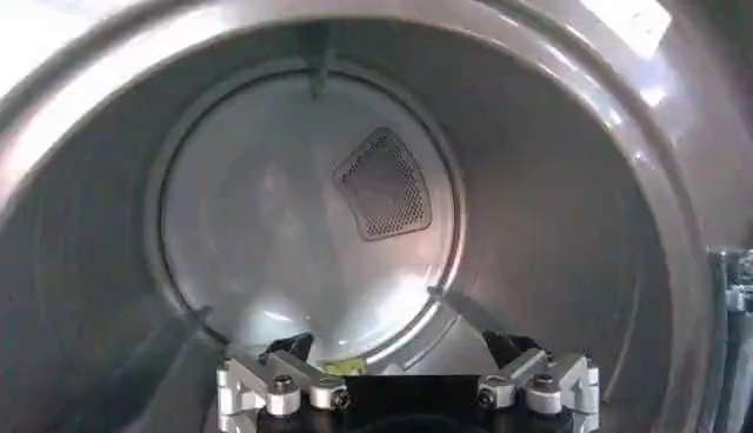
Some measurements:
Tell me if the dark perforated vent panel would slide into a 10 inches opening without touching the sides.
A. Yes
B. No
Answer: A
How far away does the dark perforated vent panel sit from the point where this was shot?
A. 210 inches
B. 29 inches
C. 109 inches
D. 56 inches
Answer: B
